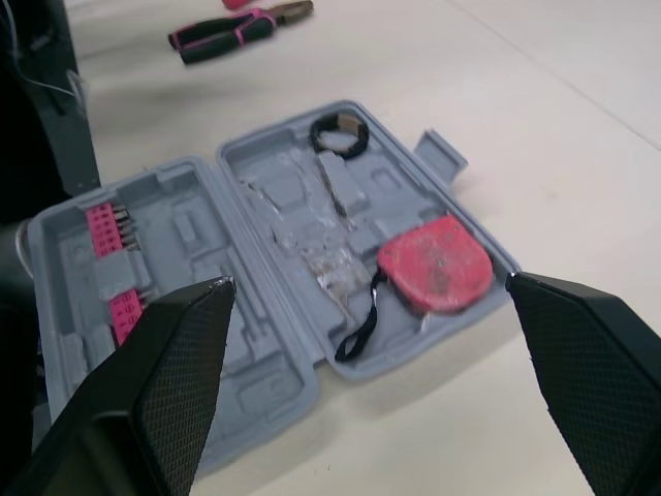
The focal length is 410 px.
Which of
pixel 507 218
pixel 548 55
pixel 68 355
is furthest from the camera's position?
pixel 548 55

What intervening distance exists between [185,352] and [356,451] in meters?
0.147

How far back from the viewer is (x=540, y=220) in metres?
0.269

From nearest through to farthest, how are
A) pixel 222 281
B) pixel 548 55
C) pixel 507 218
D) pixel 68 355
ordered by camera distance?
pixel 222 281 < pixel 68 355 < pixel 507 218 < pixel 548 55

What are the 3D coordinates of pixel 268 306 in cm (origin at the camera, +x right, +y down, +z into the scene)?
(-3.5, 3.2, 22.1)

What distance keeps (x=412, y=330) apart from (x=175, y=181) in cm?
19.0

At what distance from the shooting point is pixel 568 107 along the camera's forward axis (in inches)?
13.45

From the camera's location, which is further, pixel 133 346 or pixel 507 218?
pixel 507 218

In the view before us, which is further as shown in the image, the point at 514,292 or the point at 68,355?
the point at 68,355

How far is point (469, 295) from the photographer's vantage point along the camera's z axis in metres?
0.216

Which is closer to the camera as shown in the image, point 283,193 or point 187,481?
point 187,481

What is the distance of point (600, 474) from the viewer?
69 mm

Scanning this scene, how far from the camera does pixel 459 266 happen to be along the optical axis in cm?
22.9

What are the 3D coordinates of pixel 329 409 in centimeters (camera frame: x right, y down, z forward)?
(-0.1, 8.1, 20.1)

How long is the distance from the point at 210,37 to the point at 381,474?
1.353ft

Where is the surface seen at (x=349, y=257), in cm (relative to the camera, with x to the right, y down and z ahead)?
(1.0, 0.7, 25.0)

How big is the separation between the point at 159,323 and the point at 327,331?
0.486 ft

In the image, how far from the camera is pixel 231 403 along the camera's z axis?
0.197m

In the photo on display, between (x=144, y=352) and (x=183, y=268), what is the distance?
0.633 ft

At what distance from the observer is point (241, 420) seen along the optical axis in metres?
0.192

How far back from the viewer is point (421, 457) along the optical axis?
0.616ft

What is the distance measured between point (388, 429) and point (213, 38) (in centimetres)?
38.6

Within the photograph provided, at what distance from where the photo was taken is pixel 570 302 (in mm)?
76
